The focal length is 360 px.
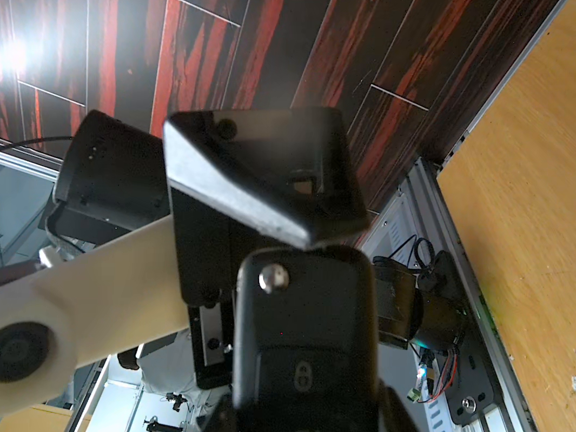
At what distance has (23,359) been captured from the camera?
0.386 feet

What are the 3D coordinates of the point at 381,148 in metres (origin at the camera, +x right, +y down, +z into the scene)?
(0.176, -0.117, 0.670)

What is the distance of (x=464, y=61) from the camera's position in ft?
1.844

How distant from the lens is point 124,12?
0.553m

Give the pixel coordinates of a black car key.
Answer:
(306, 370)

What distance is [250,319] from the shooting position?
0.268 ft

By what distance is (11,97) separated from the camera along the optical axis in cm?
65.7

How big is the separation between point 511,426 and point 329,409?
14.71 inches

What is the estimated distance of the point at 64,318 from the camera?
0.404ft

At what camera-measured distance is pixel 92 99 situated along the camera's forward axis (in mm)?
647

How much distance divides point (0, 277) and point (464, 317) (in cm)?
44.9

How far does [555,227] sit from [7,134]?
900 millimetres

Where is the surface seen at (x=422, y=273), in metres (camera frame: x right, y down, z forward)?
(0.202, 0.080, 0.541)

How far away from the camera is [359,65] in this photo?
1.890ft

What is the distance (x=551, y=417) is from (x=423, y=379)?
15.3 cm

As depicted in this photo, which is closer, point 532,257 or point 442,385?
point 532,257

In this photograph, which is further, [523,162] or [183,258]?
[523,162]

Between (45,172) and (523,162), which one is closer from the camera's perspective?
(523,162)
